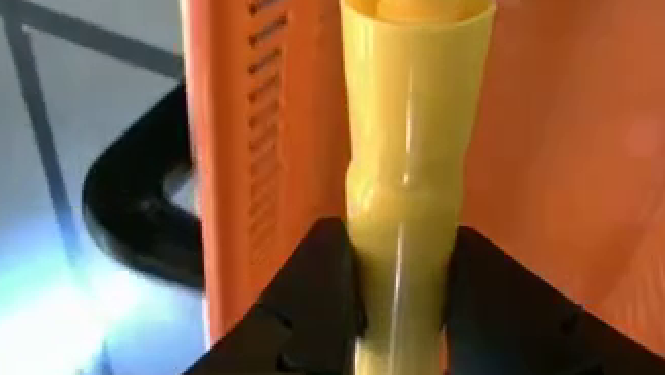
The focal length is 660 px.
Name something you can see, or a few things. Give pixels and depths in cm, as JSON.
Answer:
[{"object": "glossy yellow marker", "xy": [406, 113], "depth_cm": 7.9}]

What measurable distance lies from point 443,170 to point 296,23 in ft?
0.211

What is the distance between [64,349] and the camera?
2.581m

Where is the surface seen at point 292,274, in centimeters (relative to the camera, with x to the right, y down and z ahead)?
(-0.5, 1.1, 8.6)

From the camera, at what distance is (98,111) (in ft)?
5.180

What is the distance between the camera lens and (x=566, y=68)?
150mm

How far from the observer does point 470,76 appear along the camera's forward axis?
80 mm

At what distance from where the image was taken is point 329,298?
7.9 centimetres

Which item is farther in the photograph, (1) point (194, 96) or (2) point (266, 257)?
(2) point (266, 257)

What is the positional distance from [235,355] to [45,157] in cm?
190.7

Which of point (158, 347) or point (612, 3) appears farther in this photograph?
point (158, 347)

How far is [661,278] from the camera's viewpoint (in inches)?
6.19

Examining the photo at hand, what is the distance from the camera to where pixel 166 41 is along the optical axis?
1.360m

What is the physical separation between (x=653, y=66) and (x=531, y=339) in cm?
9.6

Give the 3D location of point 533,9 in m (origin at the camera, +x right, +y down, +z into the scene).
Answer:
(0.045, -0.040, 0.145)

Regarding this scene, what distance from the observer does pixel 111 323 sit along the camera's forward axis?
7.469 ft
